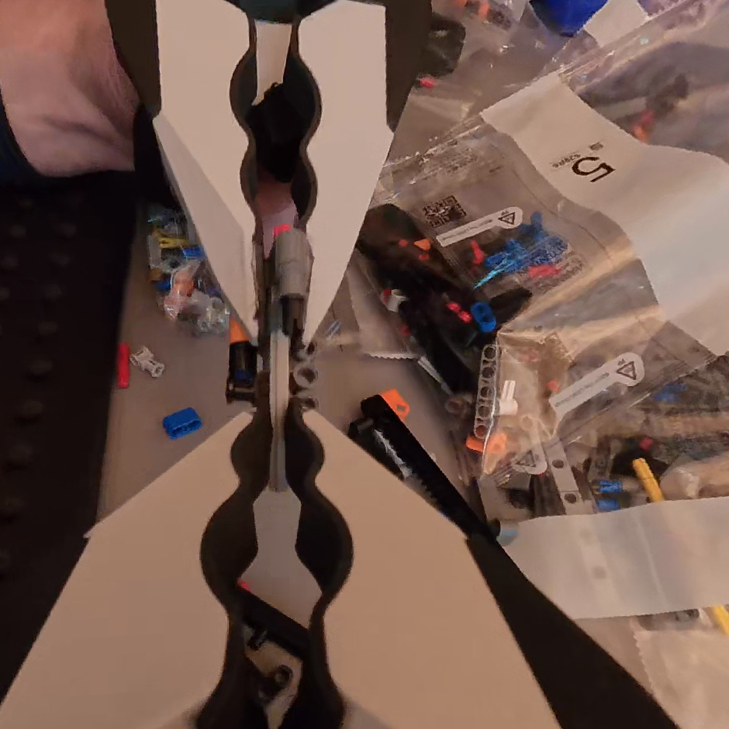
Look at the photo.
Weighing the surface at x=139, y=471 against the surface at x=1, y=142 for camera distance, the nearer is the surface at x=139, y=471.
The depth of the surface at x=53, y=385 is 24 centimeters.
Of the surface at x=459, y=313 and the surface at x=281, y=578, the shallower in depth is the surface at x=281, y=578.
As far as I can tell, the surface at x=668, y=604 is 23 centimeters from the camera.
